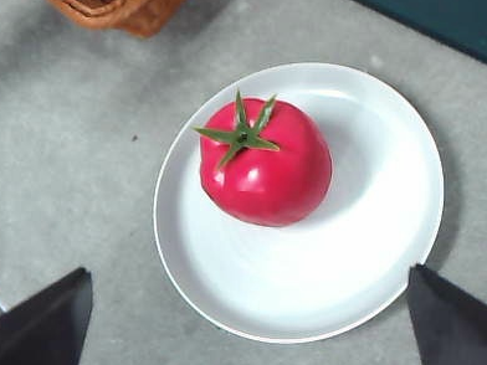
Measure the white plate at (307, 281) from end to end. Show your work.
Real size ≈ 18.5 cm
Opposite edges: (154, 202), (442, 202)
Size in the image = 442 - 154 = 288 px
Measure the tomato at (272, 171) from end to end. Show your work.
Real size ≈ 8.3 cm
Opposite edges: (217, 111), (310, 213)
Size in the image = √((310 - 217)² + (213 - 111)²) = 138 px
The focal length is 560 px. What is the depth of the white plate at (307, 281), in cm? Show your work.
Depth = focal length × real size / size in the image = 560 × 18.5 / 288 = 36.0 cm
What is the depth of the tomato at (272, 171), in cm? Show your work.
Depth = focal length × real size / size in the image = 560 × 8.3 / 138 = 33.7 cm
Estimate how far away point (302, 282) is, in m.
0.34
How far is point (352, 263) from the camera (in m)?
0.34
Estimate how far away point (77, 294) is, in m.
0.11
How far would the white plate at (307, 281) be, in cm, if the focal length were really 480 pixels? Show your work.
Depth = focal length × real size / size in the image = 480 × 18.5 / 288 = 30.8 cm
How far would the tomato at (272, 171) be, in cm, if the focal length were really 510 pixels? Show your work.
Depth = focal length × real size / size in the image = 510 × 8.3 / 138 = 30.7 cm
